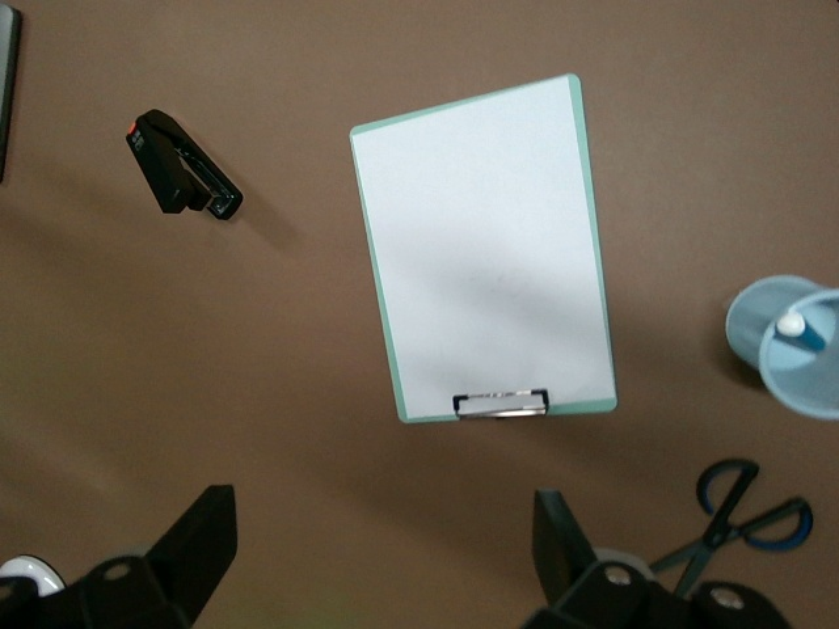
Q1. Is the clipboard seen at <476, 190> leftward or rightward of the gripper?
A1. right

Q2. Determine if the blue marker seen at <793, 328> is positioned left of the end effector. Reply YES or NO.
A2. NO

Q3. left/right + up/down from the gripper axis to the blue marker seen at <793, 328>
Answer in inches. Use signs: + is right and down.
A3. (9.9, -1.3)

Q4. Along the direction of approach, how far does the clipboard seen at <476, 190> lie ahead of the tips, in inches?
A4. 13.2

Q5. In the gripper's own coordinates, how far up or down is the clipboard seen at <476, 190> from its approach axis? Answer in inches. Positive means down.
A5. -5.6

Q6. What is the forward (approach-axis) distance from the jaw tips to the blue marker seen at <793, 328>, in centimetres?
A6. 16.3

